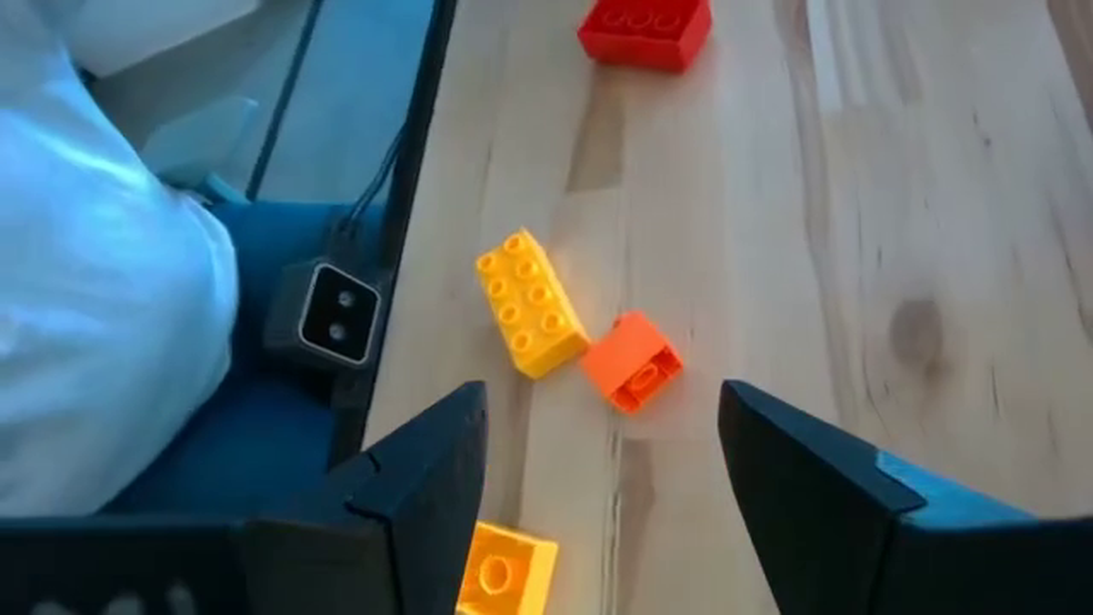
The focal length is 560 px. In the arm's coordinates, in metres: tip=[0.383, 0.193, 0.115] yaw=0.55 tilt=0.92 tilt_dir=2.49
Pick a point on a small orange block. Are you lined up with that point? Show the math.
Small orange block: at (632, 364)
Where the gripper would land, going straight down: (723, 494)
Error right in the image ≈ -0.021 m
Error up in the image ≈ 0.044 m
Image right, in the arm's axes = (cos(yaw), sin(yaw)) = (cos(0.55), sin(0.55)) = (0.853, 0.523)
Image up, in the arm's axes = (-sin(yaw), cos(yaw)) = (-0.523, 0.853)
Move = error right × image right + error up × image up = -0.021 × (0.853, 0.523) + 0.044 × (-0.523, 0.853) = (-0.041, 0.027) m
Target = tip + move = (0.383, 0.193) + (-0.041, 0.027) = (0.342, 0.220) m
Distance to move = √((-0.041)² + 0.027²) = 0.049 m
Lined up (within 0.02 m)? 0.049 ≥ 0.02, so no
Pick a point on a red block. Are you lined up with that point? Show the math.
Red block: at (639, 33)
Where the gripper would land, going straight down: (723, 494)
Error right in the image ≈ -0.006 m
Error up in the image ≈ 0.227 m
Image right, in the arm's axes = (cos(yaw), sin(yaw)) = (cos(0.55), sin(0.55)) = (0.853, 0.523)
Image up, in the arm's axes = (-sin(yaw), cos(yaw)) = (-0.523, 0.853)
Move = error right × image right + error up × image up = -0.006 × (0.853, 0.523) + 0.227 × (-0.523, 0.853) = (-0.124, 0.190) m
Target = tip + move = (0.383, 0.193) + (-0.124, 0.190) = (0.259, 0.383) m
Distance to move = √((-0.124)² + 0.190²) = 0.227 m
Lined up (within 0.02 m)? 0.227 ≥ 0.02, so no
